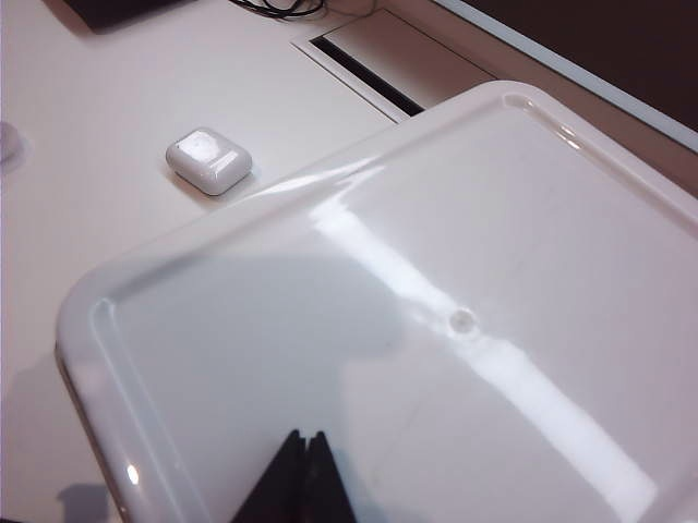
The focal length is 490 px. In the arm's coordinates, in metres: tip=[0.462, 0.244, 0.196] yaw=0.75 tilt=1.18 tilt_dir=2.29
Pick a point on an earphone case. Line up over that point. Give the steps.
Earphone case: at (209, 160)
Where the gripper would land: below the picture
Error right in the picture: about -0.088 m
Error up in the picture: about 0.232 m
Picture right, in the arm's axes = (cos(yaw), sin(yaw)) = (cos(0.75), sin(0.75)) = (0.732, 0.682)
Picture up, in the arm's axes = (-sin(yaw), cos(yaw)) = (-0.682, 0.732)
Move = error right * picture right + error up * picture up = -0.088 * (0.732, 0.682) + 0.232 * (-0.682, 0.732) = (-0.223, 0.110) m
Target = tip + move = (0.462, 0.244) + (-0.223, 0.110) = (0.239, 0.354) m
Length of the move = sqrt((-0.223)^2 + 0.110^2) = 0.249 m
Already lined up (within 0.02 m)? 0.249 >= 0.02, so no
